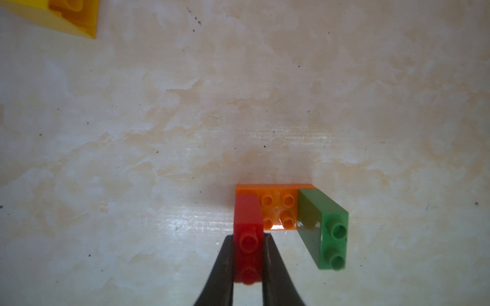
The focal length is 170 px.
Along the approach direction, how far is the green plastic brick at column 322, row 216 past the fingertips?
0.007 metres
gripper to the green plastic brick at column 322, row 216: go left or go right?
Right
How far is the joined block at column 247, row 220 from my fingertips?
0.024 metres
